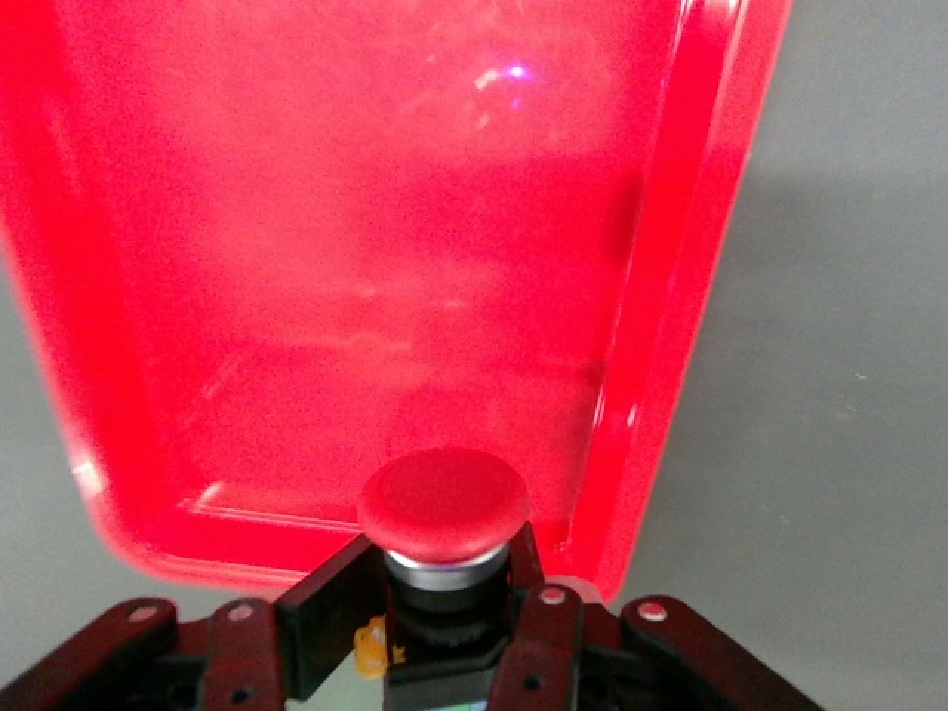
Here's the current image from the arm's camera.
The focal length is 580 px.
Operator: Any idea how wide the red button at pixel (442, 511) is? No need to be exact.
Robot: ~4 cm
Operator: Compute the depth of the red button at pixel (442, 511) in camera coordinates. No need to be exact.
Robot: ~13 cm
